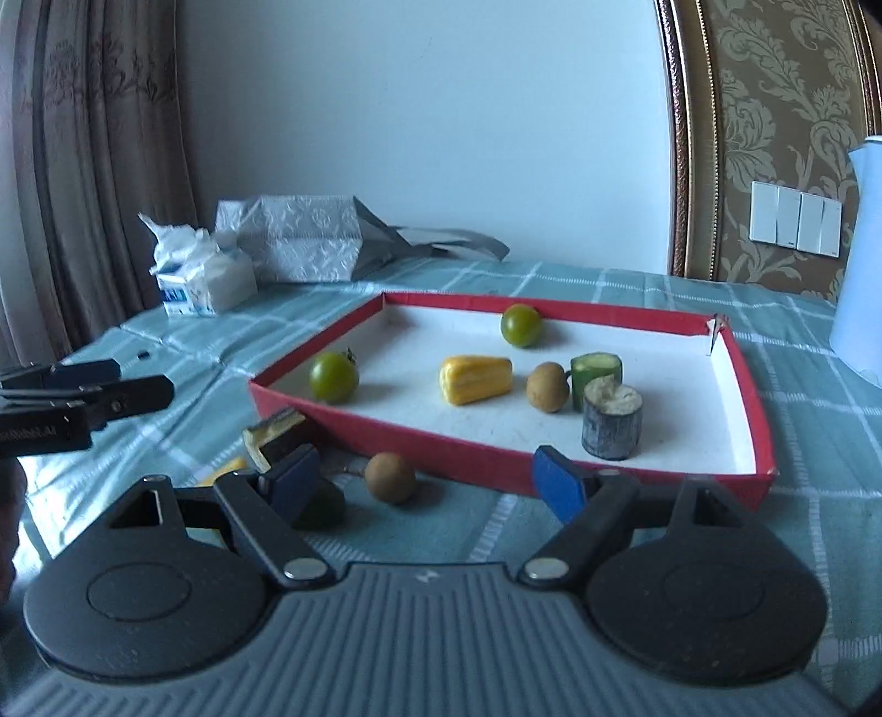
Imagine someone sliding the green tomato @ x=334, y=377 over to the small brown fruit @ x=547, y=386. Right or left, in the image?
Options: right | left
right
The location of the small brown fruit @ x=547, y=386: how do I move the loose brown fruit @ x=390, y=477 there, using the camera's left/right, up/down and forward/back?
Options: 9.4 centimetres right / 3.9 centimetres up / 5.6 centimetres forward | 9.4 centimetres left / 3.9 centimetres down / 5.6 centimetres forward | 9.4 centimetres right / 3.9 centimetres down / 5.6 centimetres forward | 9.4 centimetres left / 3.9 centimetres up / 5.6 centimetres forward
9.4 centimetres right / 3.9 centimetres up / 5.6 centimetres forward
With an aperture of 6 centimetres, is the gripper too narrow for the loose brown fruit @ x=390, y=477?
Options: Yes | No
No
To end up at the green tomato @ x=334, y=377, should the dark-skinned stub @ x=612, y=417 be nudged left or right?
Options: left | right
left
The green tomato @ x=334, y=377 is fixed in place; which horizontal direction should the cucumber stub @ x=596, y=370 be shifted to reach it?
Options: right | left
left
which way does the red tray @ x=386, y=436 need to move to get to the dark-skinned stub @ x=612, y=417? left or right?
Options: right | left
right
